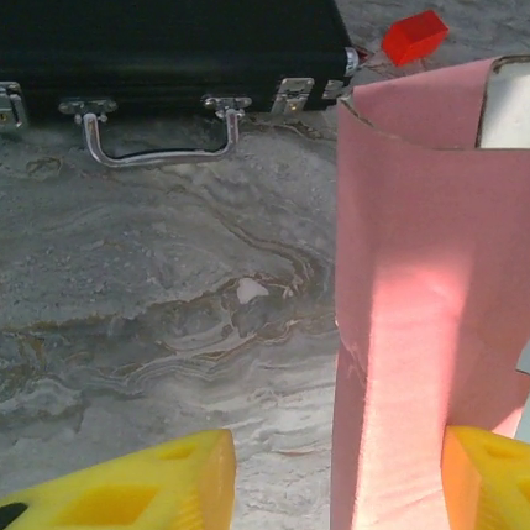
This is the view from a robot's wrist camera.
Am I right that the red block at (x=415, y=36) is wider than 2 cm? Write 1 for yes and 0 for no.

1

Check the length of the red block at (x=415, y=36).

6.9 cm.

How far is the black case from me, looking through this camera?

28.0 cm.

